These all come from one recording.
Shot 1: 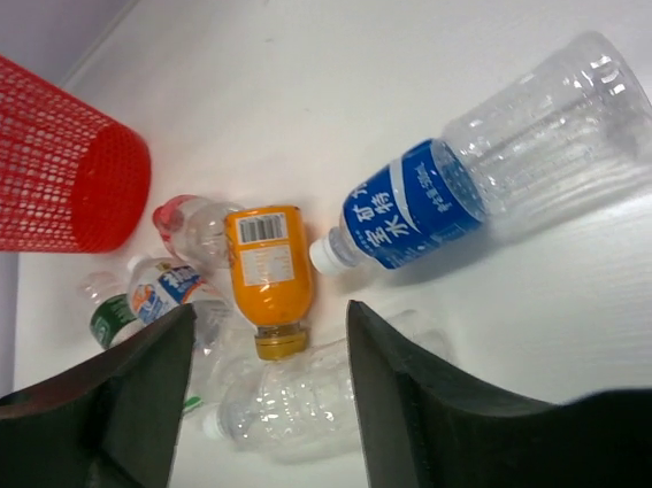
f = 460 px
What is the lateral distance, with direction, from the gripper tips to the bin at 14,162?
left by 0.255 metres
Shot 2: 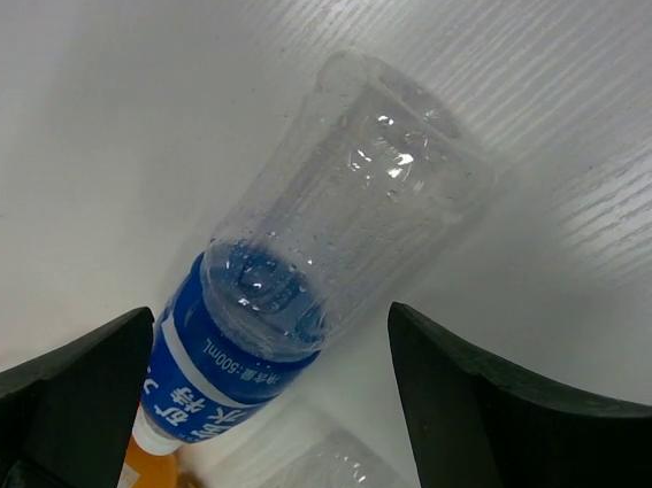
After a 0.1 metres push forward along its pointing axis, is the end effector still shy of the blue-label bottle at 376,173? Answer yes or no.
no
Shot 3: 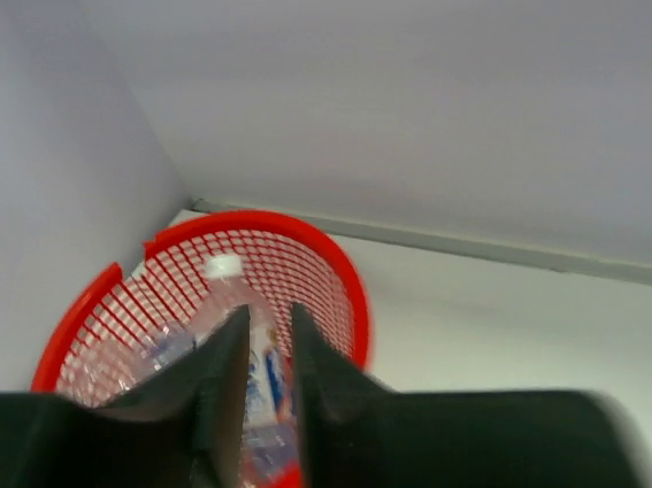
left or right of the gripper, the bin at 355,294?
right
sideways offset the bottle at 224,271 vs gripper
left by 0.044 metres
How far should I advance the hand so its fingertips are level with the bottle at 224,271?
~0.149 metres
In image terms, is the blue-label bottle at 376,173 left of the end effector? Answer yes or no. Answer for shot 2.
no
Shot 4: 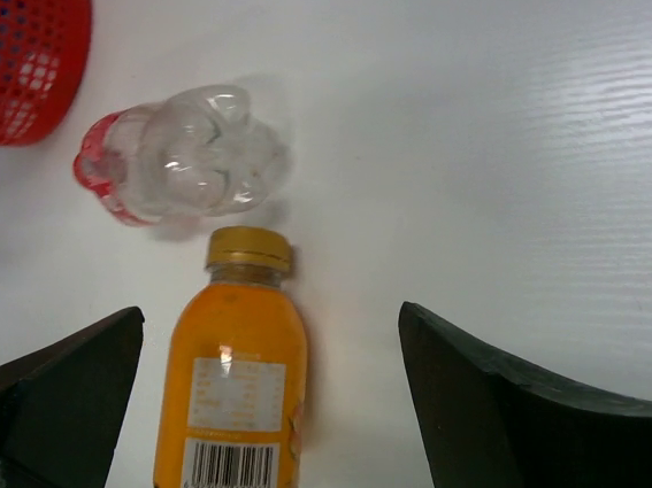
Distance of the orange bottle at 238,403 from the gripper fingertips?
~0.046 metres
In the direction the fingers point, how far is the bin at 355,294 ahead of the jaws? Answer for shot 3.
~0.097 metres
